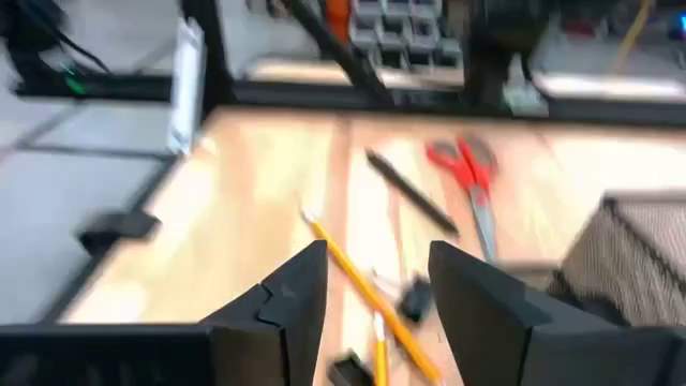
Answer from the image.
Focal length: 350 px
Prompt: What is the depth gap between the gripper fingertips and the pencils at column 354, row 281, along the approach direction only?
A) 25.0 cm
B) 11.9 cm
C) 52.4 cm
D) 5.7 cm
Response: B) 11.9 cm

